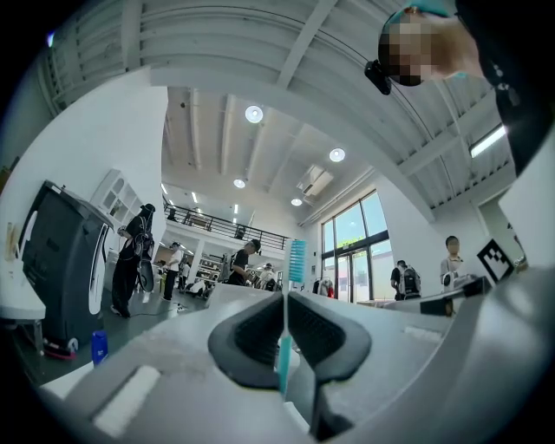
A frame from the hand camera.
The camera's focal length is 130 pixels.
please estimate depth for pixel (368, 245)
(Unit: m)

Depth: 3.81 m.

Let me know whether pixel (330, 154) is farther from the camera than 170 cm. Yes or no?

Yes

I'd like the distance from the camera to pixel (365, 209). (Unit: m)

Somewhere near 4.28 m.

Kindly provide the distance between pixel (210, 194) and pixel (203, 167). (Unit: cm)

About 168 cm, straight-line.

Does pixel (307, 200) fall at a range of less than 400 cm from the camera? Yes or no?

No

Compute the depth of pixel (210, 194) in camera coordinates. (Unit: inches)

That's 244 in.

